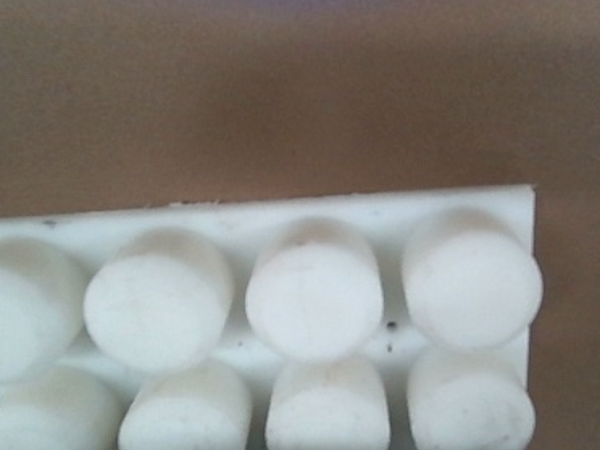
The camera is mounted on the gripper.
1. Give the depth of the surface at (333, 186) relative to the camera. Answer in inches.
5.4 in
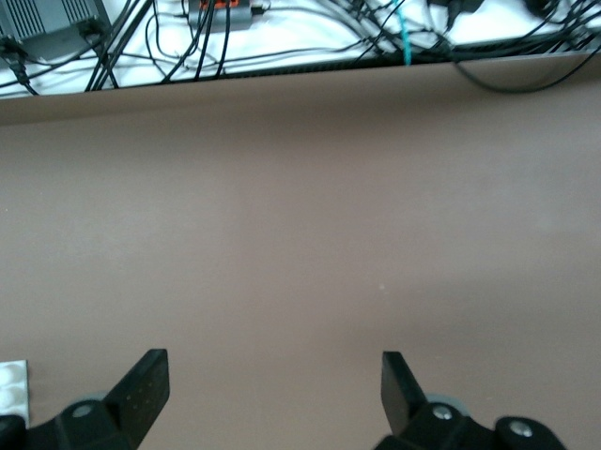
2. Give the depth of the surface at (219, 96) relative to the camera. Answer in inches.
22.4 in
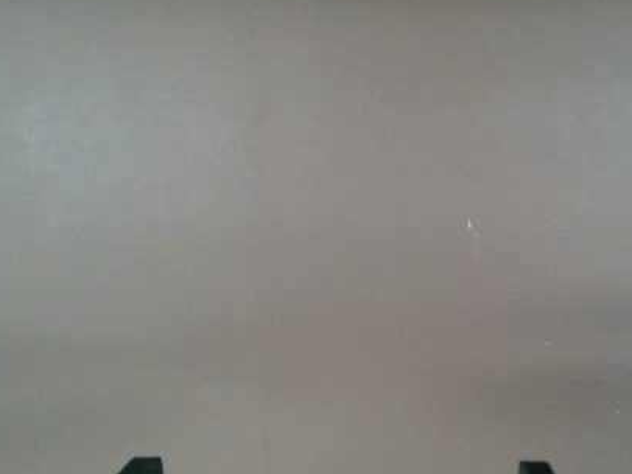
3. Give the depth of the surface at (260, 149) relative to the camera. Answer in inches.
22.3 in
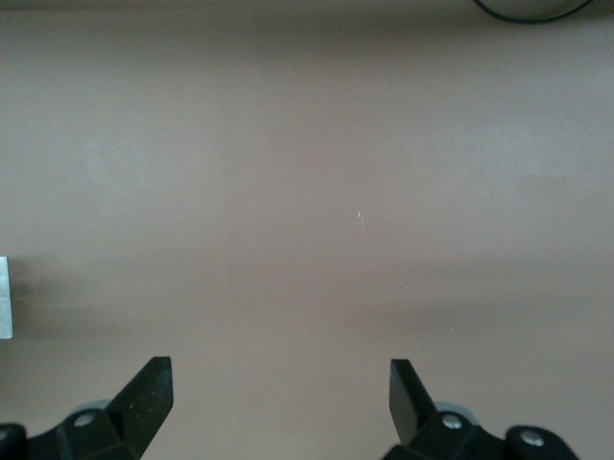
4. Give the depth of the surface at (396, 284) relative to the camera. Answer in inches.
23.0 in
